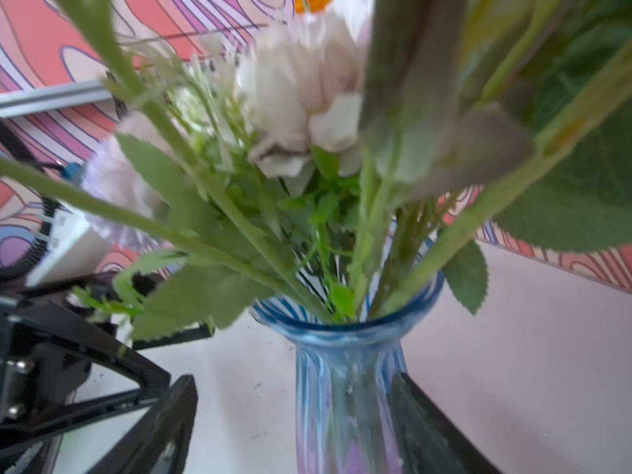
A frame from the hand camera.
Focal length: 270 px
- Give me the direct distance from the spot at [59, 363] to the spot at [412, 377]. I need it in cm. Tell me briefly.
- I'd say 32.3 centimeters.
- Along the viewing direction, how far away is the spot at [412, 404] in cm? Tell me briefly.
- The depth is 8.4 centimeters.
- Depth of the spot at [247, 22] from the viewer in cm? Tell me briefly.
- Around 53.2 centimeters.
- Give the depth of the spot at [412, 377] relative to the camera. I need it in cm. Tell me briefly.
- Around 31.8 centimeters.
